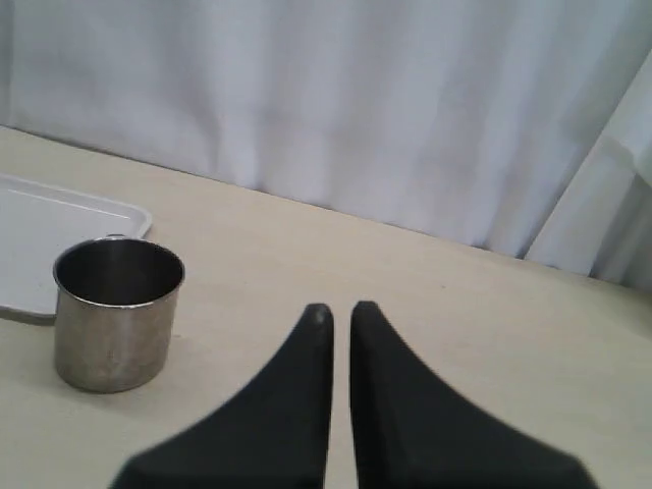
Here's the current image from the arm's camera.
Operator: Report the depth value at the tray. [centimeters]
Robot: ~51.3 centimetres
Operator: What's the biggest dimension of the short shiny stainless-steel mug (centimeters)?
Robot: ~10.9 centimetres
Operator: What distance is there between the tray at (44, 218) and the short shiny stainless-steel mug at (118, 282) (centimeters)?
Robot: ~18.6 centimetres
